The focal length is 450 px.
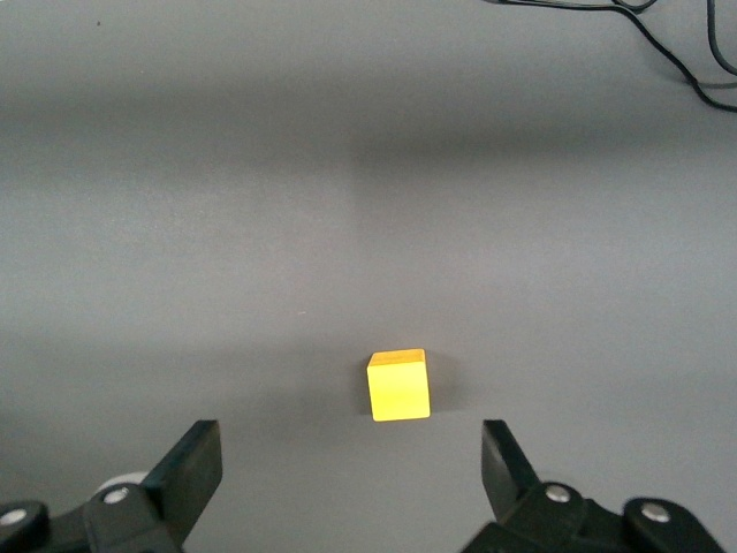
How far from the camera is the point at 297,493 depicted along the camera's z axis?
0.46 m

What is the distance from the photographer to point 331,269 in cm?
43.5

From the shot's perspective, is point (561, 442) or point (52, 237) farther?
point (52, 237)

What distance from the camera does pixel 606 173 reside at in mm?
400

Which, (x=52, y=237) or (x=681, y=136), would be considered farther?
(x=52, y=237)

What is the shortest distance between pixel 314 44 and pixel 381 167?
5.25 inches

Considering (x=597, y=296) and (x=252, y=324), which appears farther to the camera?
(x=252, y=324)

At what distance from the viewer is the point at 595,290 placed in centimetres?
40.9

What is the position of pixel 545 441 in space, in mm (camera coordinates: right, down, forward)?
(167, 157, 425)

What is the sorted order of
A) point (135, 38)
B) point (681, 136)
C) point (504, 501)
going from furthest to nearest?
point (135, 38), point (681, 136), point (504, 501)

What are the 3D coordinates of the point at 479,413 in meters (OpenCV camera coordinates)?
(0.104, 0.130, 0.430)

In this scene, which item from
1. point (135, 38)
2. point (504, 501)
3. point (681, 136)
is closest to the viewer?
point (504, 501)

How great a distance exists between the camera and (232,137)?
0.44m

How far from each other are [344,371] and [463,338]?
120mm

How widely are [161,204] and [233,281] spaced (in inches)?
4.23

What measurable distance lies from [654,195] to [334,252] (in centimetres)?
29.7

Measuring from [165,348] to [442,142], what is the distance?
1.140ft

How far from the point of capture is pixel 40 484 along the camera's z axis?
490 mm

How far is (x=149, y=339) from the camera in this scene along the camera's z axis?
462 mm

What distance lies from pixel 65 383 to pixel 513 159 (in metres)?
0.52

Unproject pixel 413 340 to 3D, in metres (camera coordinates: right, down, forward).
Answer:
(0.041, 0.060, 0.431)

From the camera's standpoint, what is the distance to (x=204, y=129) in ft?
1.44

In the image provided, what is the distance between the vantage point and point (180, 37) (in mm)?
434
